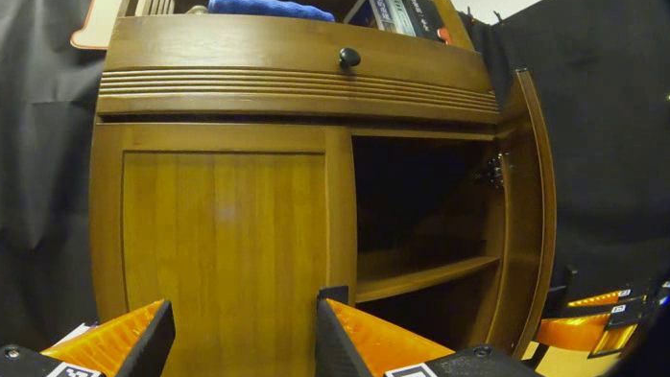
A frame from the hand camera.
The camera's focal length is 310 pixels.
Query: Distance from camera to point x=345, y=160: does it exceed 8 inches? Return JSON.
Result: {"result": true}
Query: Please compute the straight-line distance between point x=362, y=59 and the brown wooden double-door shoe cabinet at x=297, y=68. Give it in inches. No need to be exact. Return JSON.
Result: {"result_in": 3}
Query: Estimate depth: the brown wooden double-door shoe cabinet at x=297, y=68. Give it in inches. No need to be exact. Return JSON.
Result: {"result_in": 12}
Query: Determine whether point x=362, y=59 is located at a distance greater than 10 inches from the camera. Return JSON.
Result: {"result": true}
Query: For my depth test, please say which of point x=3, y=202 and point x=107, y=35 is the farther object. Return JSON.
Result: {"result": "point x=107, y=35"}
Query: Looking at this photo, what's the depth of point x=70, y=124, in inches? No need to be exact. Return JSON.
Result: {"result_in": 18}
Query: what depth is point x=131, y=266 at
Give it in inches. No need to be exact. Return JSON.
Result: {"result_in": 9}
